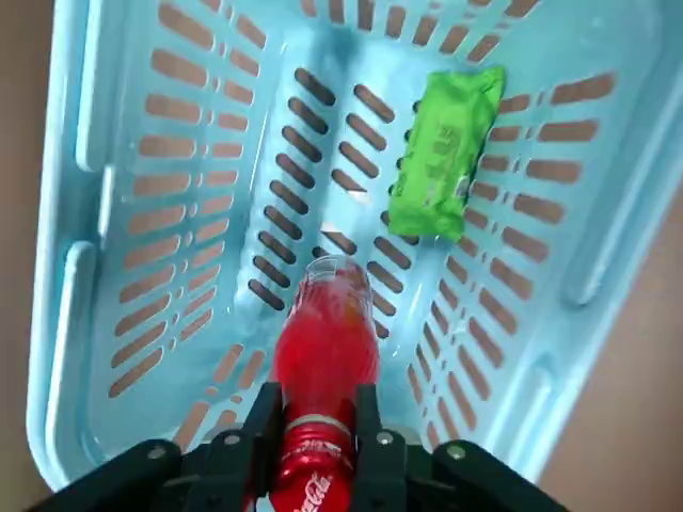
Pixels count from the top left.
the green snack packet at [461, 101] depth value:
27cm
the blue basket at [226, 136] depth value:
27cm
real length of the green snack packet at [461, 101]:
12cm
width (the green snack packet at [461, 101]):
5cm
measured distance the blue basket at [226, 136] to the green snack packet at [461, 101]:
16cm
